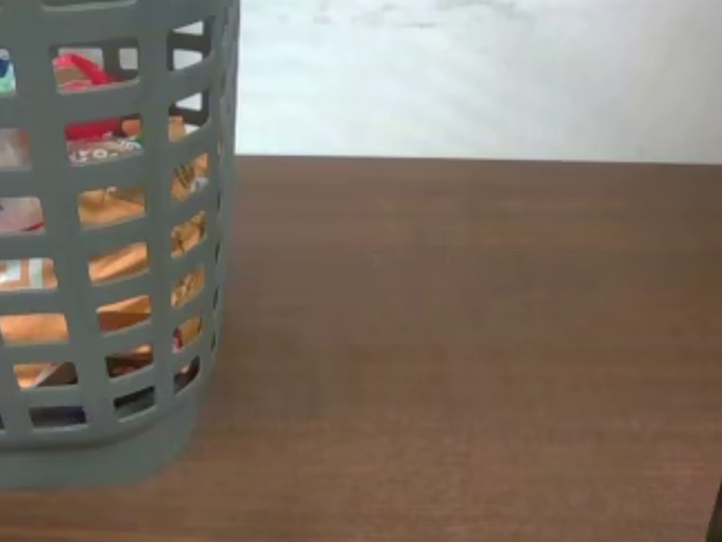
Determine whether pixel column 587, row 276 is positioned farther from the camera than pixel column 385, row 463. yes
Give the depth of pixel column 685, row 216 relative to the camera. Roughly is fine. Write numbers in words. fifty-five centimetres
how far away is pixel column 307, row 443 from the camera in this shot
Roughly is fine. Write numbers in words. thirty-four centimetres
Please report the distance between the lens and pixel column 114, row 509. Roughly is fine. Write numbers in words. thirty centimetres
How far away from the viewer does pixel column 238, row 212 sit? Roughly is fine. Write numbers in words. fifty-three centimetres
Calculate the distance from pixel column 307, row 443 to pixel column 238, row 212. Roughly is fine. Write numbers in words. twenty-four centimetres
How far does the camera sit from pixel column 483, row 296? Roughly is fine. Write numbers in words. forty-five centimetres
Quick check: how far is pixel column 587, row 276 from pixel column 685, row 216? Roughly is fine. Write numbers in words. thirteen centimetres
